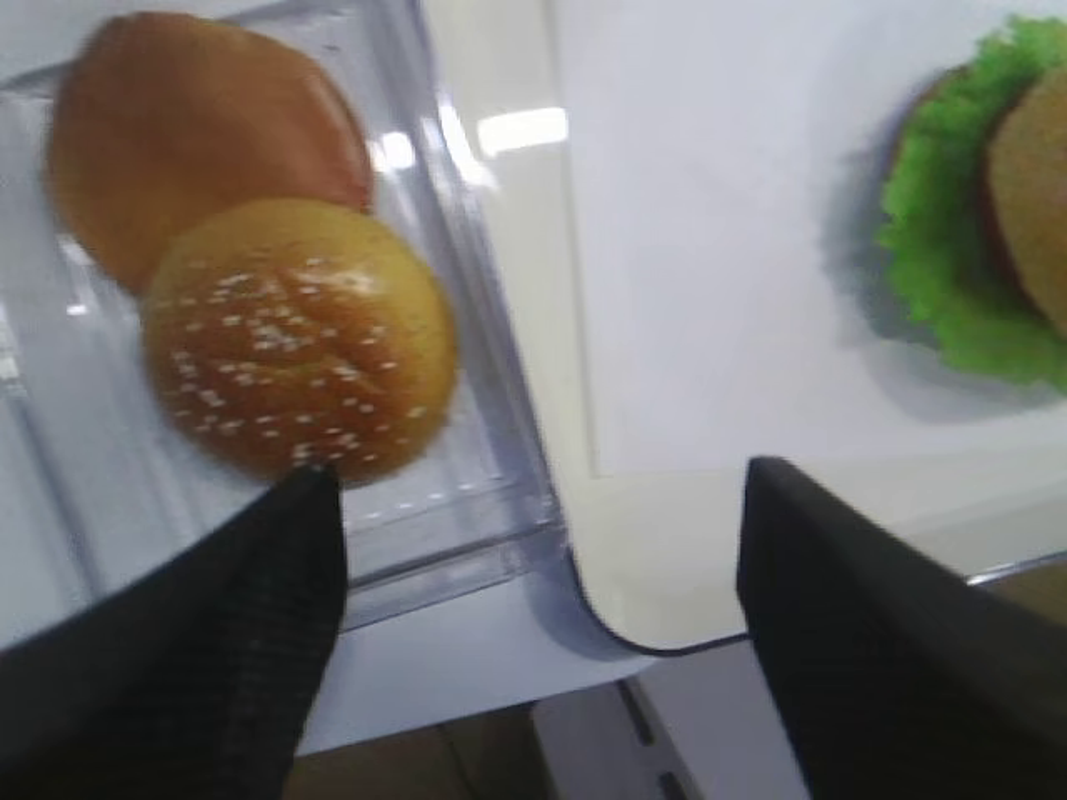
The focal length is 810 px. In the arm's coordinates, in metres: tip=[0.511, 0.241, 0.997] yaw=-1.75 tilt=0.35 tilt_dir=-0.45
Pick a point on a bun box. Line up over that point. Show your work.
Bun box: pixel (477, 484)
Going straight down, the gripper lands at: (489, 424)
Gap right in the picture ≈ -0.004 m
Gap up in the picture ≈ -0.021 m
Picture right, in the arm's axes = (cos(yaw), sin(yaw)) = (cos(-1.75), sin(-1.75)) = (-0.178, -0.984)
Picture up, in the arm's axes = (-sin(yaw), cos(yaw)) = (0.984, -0.178)
Move = gap right * picture right + gap up * picture up = -0.004 * (-0.178, -0.984) + (-0.021) * (0.984, -0.178) = (-0.020, 0.008) m
Target = tip + move = (0.511, 0.241) + (-0.020, 0.008) = (0.491, 0.249) m
Distance to move = sqrt((-0.020)^2 + 0.008^2) = 0.022 m
Already lined up (within 0.02 m)? 0.022 >= 0.02, so no
